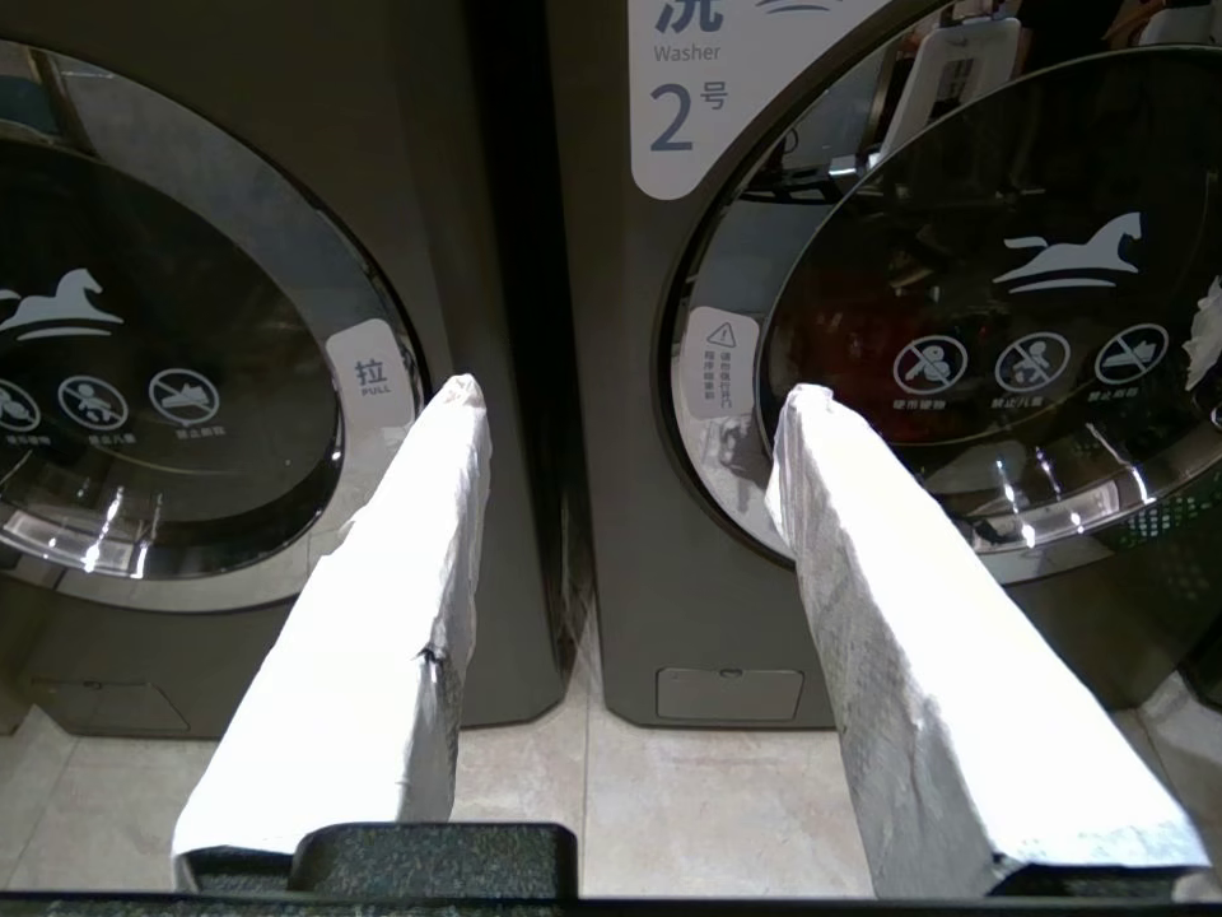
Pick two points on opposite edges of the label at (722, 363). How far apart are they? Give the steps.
Real size ≈ 5.6 cm
Endpoints: (681, 361), (754, 366)
Apparent size = √((754 - 681)² + (366 - 361)²) = 73 px
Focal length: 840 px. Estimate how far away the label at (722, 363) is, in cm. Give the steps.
Depth = focal length × real size / apparent size = 840 × 5.6 / 73 = 64.4 cm
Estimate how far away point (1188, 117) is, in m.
0.519
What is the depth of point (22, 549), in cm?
79.9
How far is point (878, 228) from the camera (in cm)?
57.2
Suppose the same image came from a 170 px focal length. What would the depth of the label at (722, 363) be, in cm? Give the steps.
Depth = focal length × real size / apparent size = 170 × 5.6 / 73 = 13.0 cm
